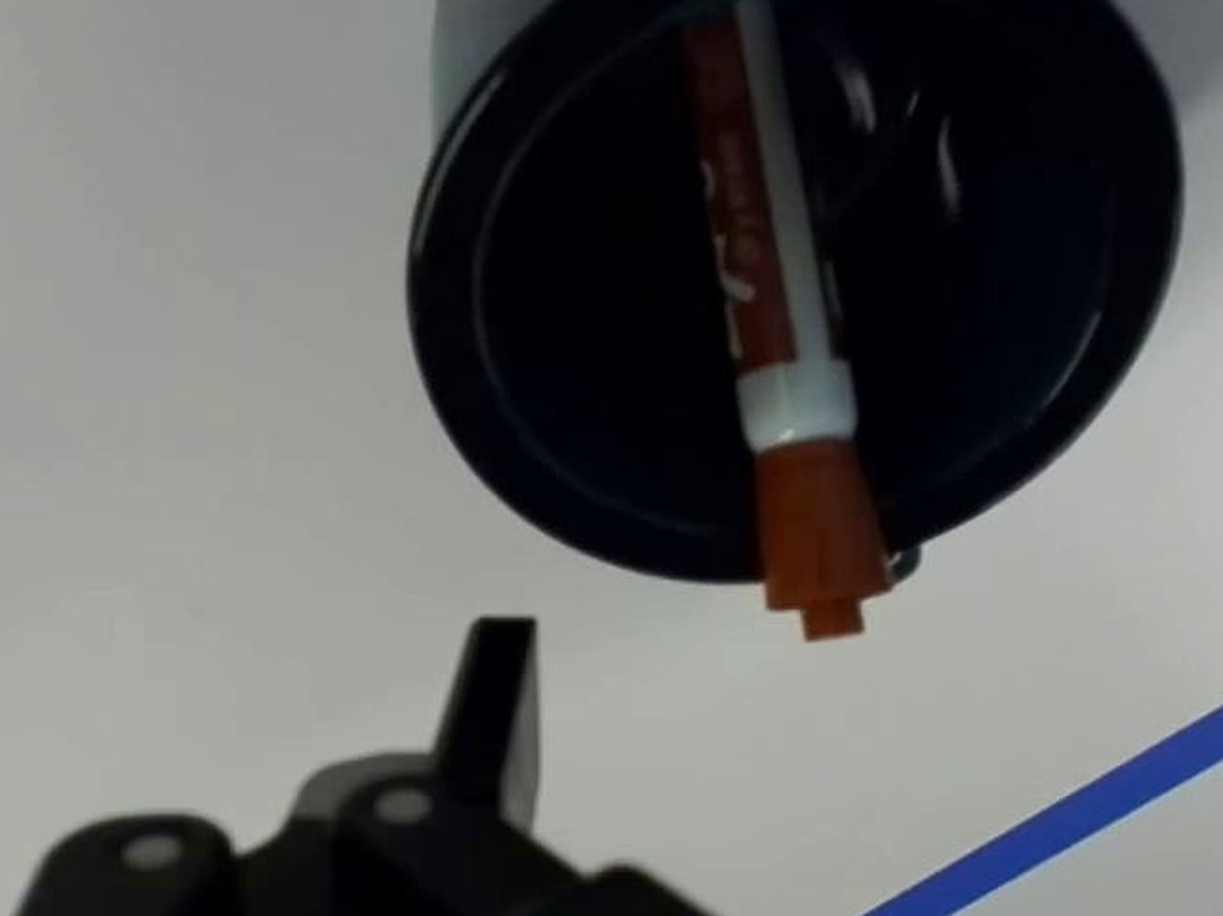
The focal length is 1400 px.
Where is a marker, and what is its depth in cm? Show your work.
Location: (823, 541)
Edges: (728, 330), (839, 308)
Span in pixels = √((839 - 728)² + (330 - 308)²) = 113 px
Physical span ≈ 1.7 cm
Distance from the camera = focal length · physical span / span in pixels = 1400 · 1.7 / 113 = 21.1 cm
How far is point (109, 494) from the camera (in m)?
0.304
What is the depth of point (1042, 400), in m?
0.210
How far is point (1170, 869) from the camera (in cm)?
44.8
